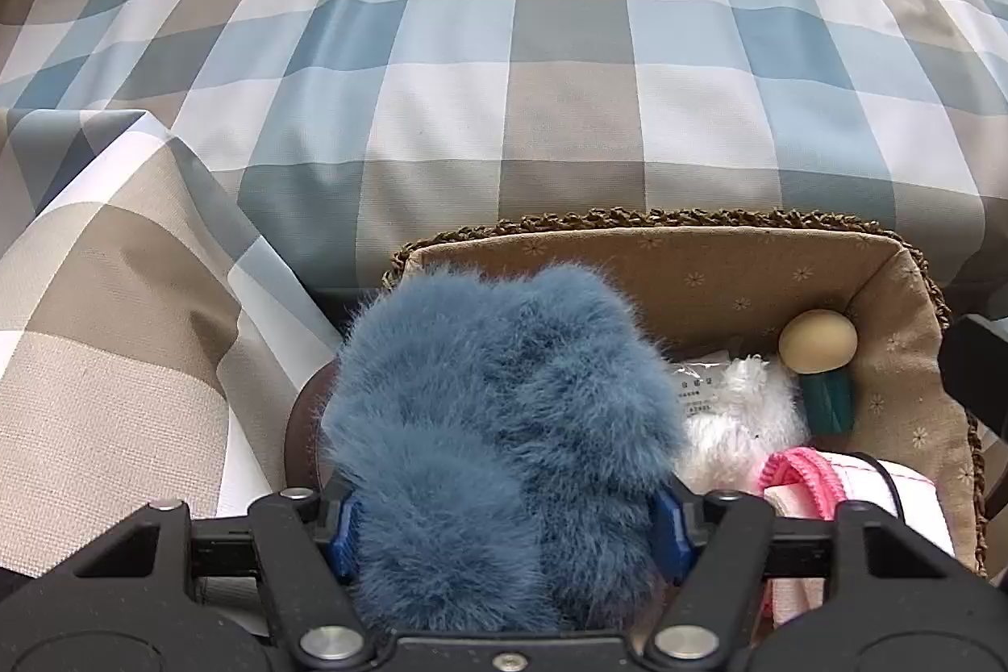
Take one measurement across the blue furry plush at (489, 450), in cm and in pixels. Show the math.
Physical span ≈ 7.2 cm
Endpoints: (325, 454), (680, 447)
Span in the image = √((680 - 325)² + (454 - 447)²) = 355 px
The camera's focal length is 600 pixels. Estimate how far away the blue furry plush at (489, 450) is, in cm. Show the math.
Depth = focal length · physical span / span in the image = 600 · 7.2 / 355 = 12.2 cm
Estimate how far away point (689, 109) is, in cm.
26.3
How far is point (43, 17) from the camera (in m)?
0.354
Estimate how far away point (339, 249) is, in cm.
25.9
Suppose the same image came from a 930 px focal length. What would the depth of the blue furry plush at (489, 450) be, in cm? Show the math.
Depth = focal length · physical span / span in the image = 930 · 7.2 / 355 = 18.9 cm
